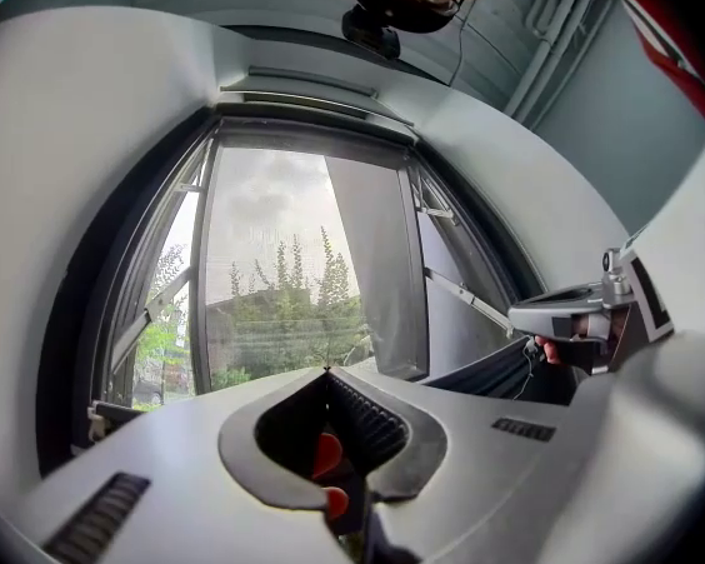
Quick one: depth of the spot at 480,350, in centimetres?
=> About 50.3 centimetres.
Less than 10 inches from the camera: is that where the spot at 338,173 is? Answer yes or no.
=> No.
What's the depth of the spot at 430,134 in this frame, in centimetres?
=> About 58.9 centimetres.
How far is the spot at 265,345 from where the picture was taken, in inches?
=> About 18.1 inches.
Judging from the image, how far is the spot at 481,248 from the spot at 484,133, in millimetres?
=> About 350 millimetres.
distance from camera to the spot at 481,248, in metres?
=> About 0.411 metres.
